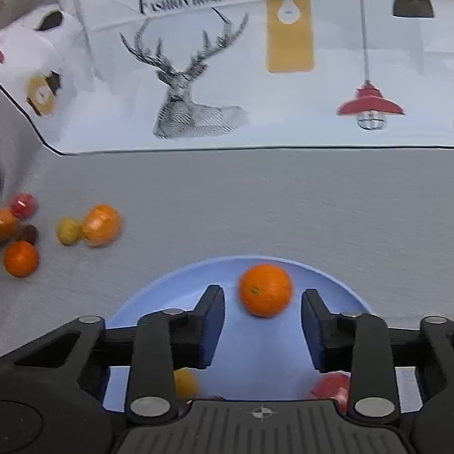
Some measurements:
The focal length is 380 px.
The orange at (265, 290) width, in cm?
About 3.9cm across.
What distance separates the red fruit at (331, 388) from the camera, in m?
Around 0.201m.
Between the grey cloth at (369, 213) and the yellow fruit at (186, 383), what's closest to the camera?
The yellow fruit is closer.
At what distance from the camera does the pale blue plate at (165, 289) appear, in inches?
10.8in or so.
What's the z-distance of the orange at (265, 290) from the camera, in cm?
The orange at (265, 290) sits about 25.6cm away.
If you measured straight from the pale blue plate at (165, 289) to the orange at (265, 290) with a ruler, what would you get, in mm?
Roughly 78mm.
